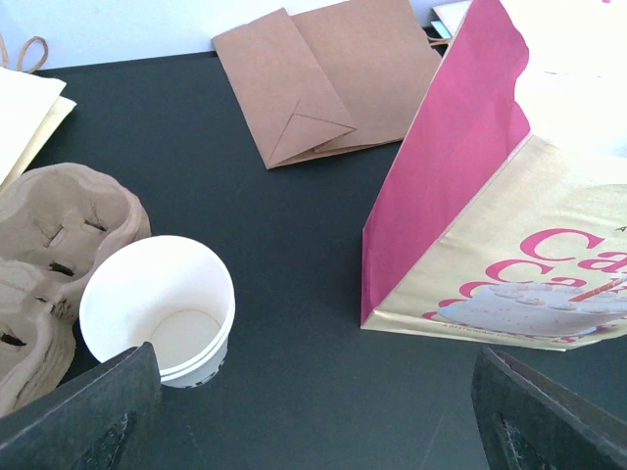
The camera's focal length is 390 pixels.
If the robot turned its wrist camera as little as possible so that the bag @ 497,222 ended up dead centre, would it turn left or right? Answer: right
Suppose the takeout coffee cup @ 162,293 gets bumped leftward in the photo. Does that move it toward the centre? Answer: no
